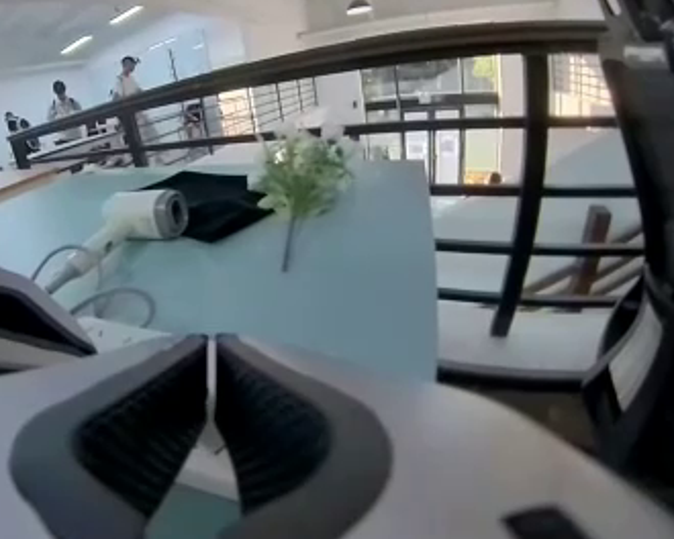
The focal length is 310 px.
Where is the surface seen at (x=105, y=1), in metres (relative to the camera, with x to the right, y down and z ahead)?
(-2.000, -2.475, 1.576)

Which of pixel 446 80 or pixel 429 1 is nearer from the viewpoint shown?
pixel 429 1

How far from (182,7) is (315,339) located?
13.815ft

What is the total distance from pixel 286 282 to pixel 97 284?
0.227m

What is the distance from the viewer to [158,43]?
11.819 ft

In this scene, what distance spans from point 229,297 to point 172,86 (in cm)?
95.8

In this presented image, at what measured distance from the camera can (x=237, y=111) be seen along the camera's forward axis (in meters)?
4.475

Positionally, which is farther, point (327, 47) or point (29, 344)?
point (327, 47)

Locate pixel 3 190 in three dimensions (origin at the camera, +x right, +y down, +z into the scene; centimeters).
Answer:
(-151.0, -26.6, 84.6)

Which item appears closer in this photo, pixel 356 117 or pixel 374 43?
pixel 374 43

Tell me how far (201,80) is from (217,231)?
73.5 centimetres

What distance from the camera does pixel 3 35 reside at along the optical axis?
2.061m

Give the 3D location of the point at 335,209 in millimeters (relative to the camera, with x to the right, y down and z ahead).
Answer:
(1, -88, 467)

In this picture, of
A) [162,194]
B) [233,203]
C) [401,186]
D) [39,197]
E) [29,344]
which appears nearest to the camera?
[29,344]

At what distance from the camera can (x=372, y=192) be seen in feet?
1.666

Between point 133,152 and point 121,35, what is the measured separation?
5.126 m

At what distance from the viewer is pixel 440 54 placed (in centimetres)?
66.2

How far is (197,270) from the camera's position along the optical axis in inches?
13.28

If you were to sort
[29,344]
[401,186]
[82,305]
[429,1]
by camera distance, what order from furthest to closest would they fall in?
[429,1] → [401,186] → [82,305] → [29,344]

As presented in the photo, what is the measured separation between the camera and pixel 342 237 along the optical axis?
1.304 feet

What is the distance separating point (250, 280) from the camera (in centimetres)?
32.6

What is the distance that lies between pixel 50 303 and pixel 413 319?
0.935 feet

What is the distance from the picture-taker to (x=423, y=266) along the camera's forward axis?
340 millimetres
